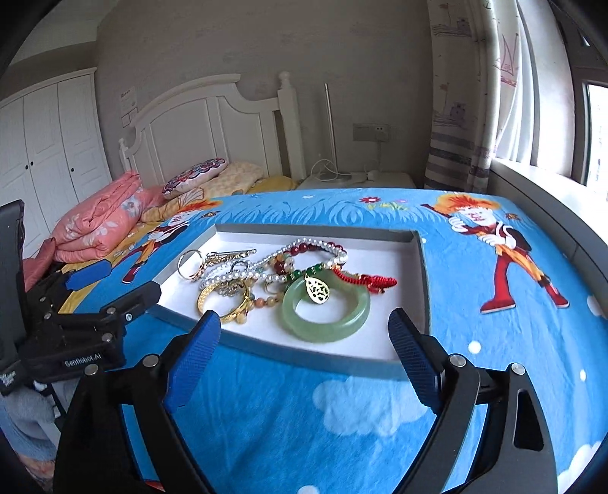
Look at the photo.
What's the distance from my viewpoint to the spot at pixel (499, 295)?

Roughly 18.6 centimetres.

What's the distance from my viewpoint to the spot at pixel (291, 395)?

Roughly 15.0 centimetres.

What's the distance from my viewpoint to the spot at pixel (322, 121)?

Roughly 102.8 centimetres.

What's the distance from my viewpoint to the spot at pixel (317, 173)?

Roughly 114.2 centimetres.

What's the distance from my viewpoint to the spot at pixel (124, 285)?

Roughly 29.4 centimetres.

What's the distance from my viewpoint to the spot at pixel (190, 147)?

Roughly 124.1 centimetres.

What depth would a depth sensor at the camera report for the spot at pixel (317, 349)?

Roughly 18.0 centimetres.

How far apart, point to point, are the spot at pixel (291, 395) and the spot at pixel (190, 147)?

Roughly 150.8 centimetres.

